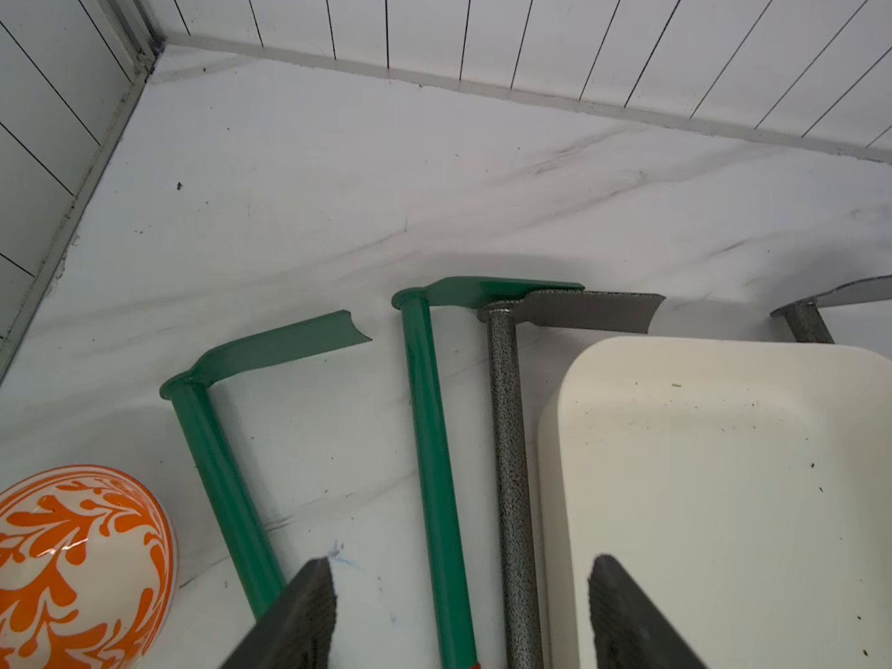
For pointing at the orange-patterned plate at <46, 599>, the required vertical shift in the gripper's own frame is down.
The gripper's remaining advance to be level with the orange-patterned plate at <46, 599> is 8.9 centimetres.
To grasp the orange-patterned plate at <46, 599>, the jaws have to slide left.
